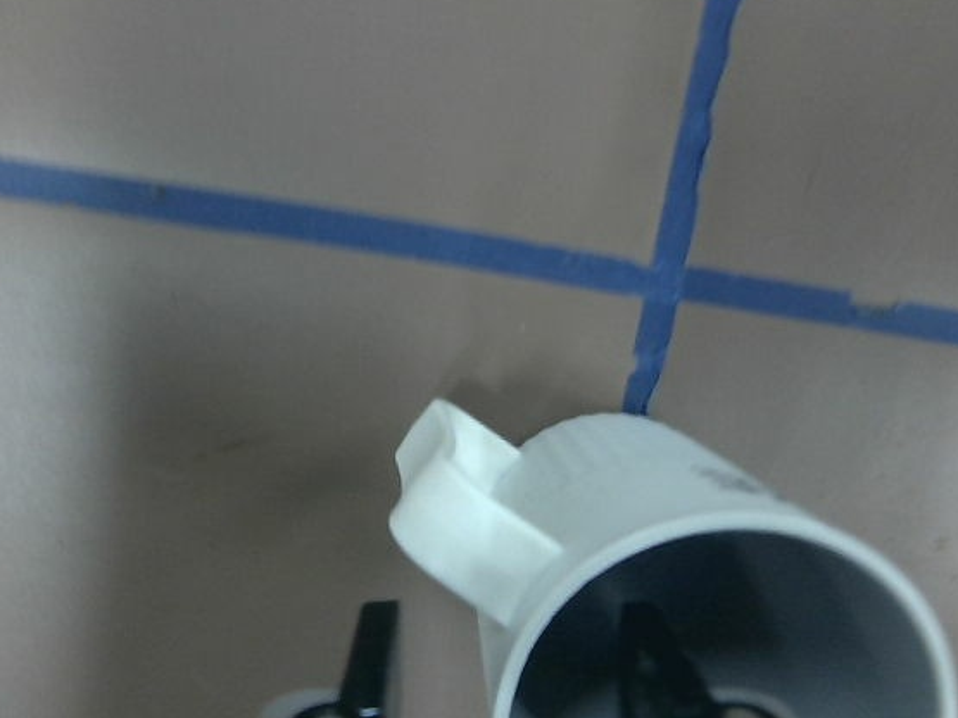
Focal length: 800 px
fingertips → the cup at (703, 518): 4.9cm
